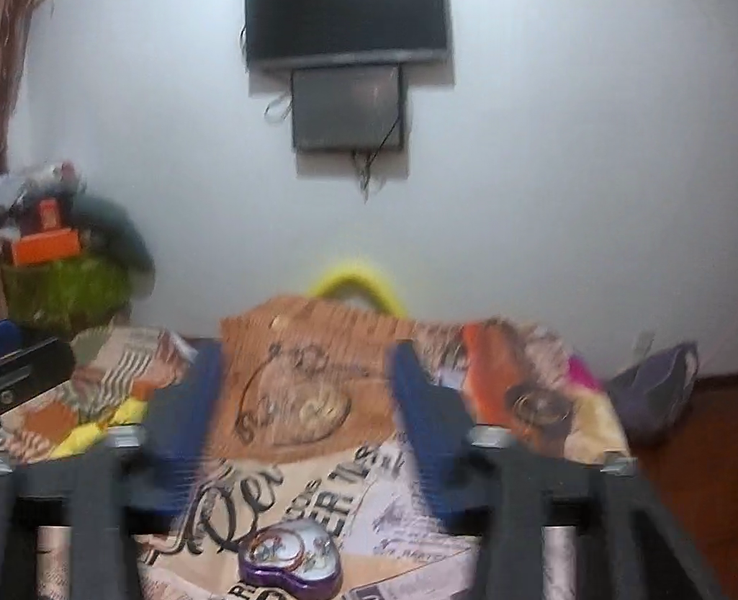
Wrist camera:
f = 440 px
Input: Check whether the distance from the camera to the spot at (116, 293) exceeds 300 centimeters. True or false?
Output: false
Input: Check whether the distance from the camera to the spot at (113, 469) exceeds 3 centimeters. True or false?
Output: true
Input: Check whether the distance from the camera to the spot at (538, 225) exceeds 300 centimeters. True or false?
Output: false
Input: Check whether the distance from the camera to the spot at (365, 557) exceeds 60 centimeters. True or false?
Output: false
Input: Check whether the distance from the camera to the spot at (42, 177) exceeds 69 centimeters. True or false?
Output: true
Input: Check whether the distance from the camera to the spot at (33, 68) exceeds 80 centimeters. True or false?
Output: true
